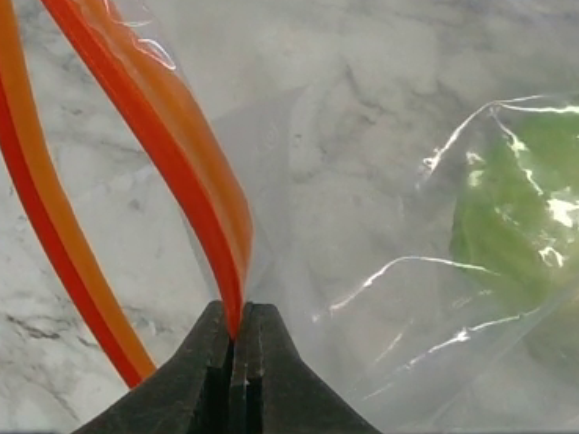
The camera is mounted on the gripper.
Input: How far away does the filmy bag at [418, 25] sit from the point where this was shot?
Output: 294 mm
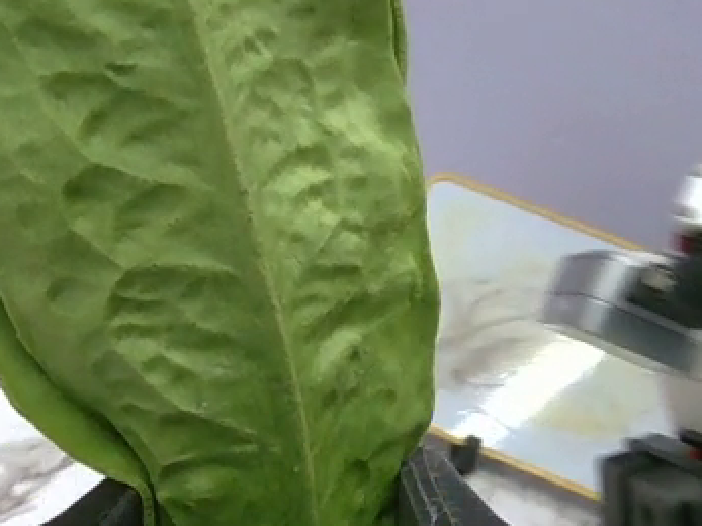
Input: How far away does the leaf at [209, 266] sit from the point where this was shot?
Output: 108 mm
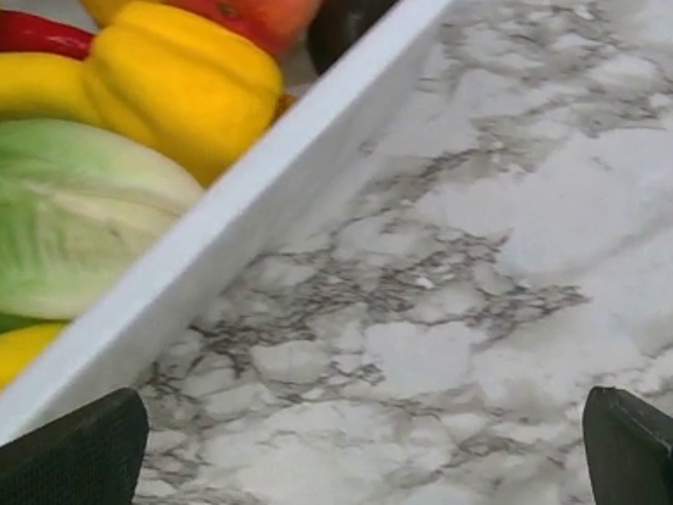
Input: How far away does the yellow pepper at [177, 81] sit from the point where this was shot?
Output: 359 mm
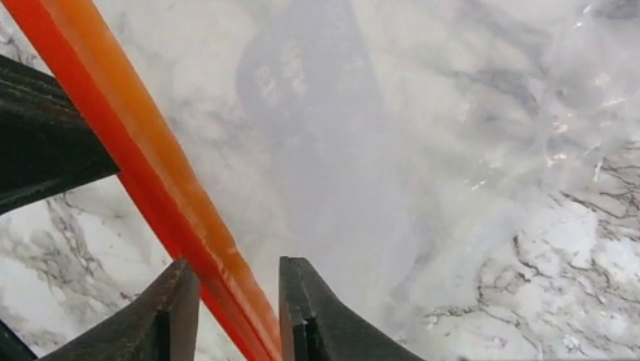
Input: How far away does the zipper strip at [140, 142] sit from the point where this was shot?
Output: 110 mm
